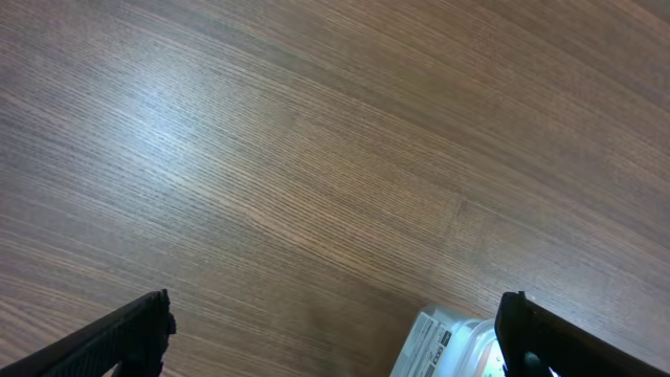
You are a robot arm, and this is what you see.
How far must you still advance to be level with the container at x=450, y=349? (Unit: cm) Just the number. 7.7
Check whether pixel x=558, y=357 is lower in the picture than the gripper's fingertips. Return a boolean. true
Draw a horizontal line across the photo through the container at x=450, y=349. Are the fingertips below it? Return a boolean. false
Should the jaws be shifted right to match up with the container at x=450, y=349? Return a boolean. true
